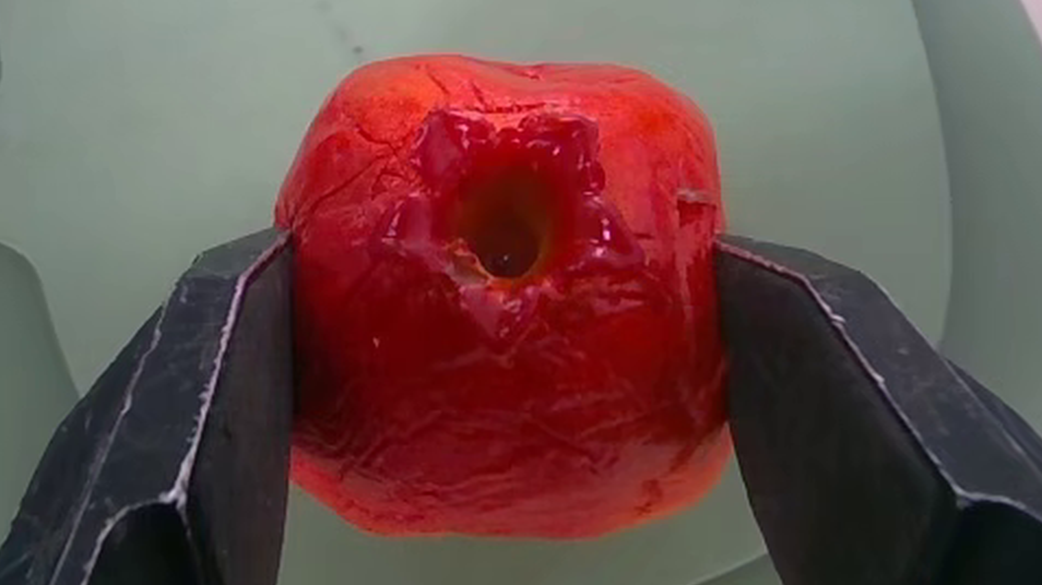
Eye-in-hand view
How far is the red fruit from where the picture was taken? Roughly is fine.
Answer: 0.09 meters
Can the hand, opened 0.06 meters, get around the red fruit?
Answer: yes
